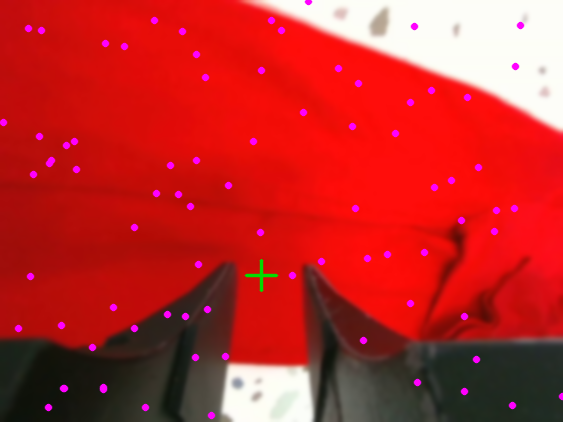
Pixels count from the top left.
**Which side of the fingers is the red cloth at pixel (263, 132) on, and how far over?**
Left by 0.5 centimetres.

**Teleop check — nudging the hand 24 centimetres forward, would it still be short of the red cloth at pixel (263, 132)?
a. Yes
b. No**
b. No

